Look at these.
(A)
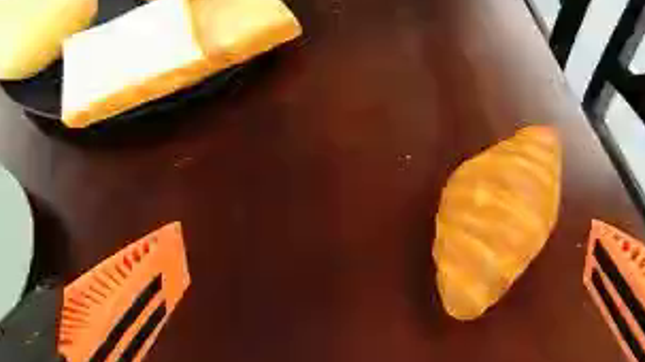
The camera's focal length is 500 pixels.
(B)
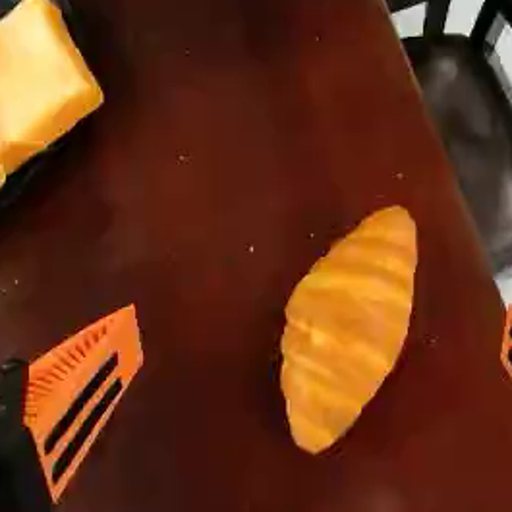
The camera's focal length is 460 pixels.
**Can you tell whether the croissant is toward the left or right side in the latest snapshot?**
right

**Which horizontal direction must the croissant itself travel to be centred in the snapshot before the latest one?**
left

